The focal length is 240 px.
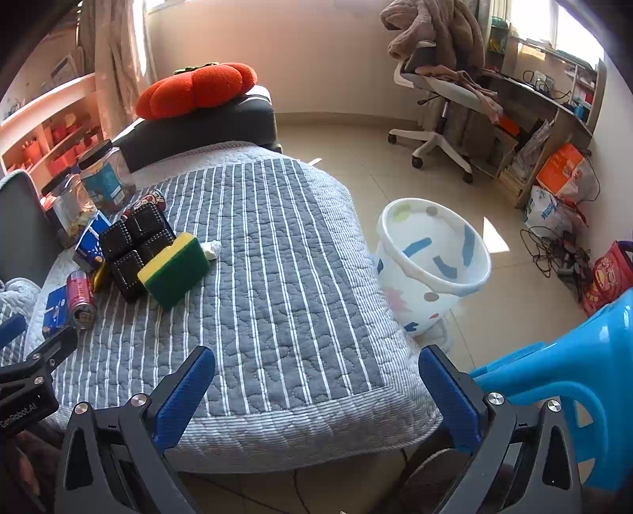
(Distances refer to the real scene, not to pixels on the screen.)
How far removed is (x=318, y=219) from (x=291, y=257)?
3.44 inches

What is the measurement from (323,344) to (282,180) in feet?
1.097

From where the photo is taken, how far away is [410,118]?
1.466 metres

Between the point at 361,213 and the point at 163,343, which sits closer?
the point at 163,343

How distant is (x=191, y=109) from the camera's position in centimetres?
46.6

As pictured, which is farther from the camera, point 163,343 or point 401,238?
point 401,238

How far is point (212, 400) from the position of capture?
214mm

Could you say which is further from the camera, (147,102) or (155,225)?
(147,102)

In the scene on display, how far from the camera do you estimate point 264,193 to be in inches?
16.57

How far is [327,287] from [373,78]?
1689mm

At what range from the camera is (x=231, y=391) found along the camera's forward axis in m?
0.223

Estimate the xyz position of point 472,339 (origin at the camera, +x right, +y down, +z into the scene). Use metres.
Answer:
(0.422, 0.169, 0.556)

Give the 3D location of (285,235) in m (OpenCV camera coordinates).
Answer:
(-0.048, -0.064, 0.361)

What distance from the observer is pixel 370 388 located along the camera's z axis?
232 millimetres

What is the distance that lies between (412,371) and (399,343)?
0.036 m

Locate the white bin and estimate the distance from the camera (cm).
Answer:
(432, 265), 44.9 cm

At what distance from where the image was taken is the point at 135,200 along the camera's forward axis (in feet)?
1.373

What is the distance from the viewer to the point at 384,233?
0.309 m
